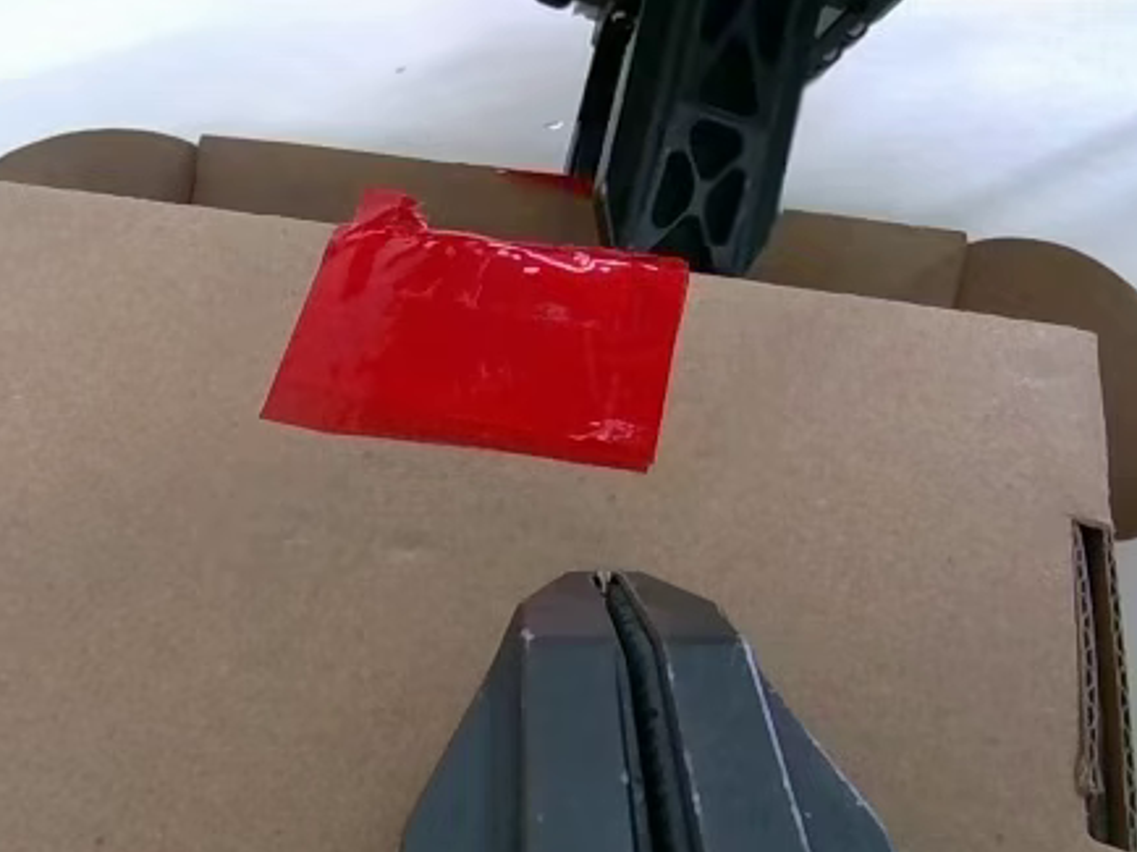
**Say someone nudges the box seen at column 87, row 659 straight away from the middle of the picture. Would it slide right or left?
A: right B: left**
B

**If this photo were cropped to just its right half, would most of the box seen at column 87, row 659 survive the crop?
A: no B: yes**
A

